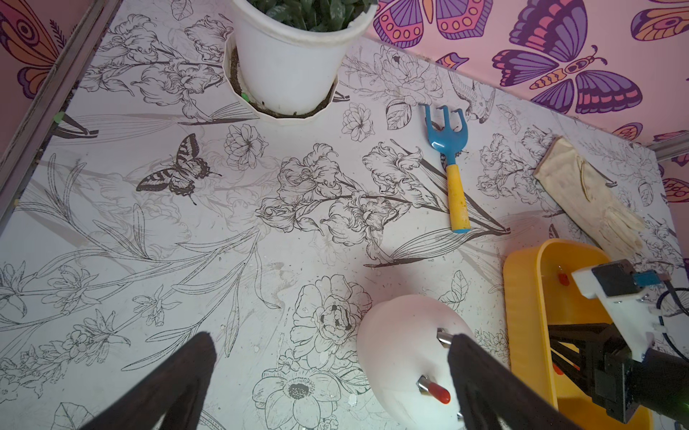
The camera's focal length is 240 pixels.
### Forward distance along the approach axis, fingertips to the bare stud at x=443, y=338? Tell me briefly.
Close to 3.1 inches.

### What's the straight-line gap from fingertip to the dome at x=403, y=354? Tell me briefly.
About 6.0 inches.

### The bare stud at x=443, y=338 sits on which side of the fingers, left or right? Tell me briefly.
That's right.

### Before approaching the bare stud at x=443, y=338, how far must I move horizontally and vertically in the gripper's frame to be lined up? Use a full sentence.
Move the gripper 3.8 inches to the right and 4.0 inches down.

